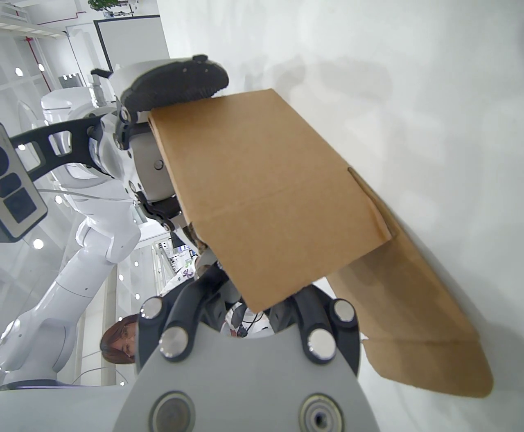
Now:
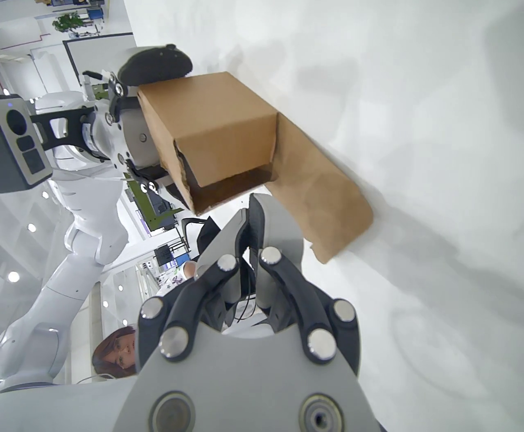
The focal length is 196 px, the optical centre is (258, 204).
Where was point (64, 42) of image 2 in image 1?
[95, 22]
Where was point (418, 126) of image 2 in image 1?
out of view
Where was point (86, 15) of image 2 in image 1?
out of view
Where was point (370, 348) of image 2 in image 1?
out of view
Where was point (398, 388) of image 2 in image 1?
out of view
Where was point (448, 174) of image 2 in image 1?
out of view
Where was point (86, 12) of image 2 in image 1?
out of view
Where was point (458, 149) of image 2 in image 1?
out of view
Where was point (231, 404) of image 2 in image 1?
on the gripper
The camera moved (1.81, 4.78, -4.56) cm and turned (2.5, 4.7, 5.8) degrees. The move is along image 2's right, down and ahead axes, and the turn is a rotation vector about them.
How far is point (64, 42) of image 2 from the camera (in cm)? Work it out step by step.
In image 1: (95, 22)
Lens distortion: too large to triangulate
Depth by eye ≈ 97.5 cm
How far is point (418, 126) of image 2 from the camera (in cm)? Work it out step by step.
In image 1: out of view, so can't triangulate
Depth by eye ≈ 7.8 cm
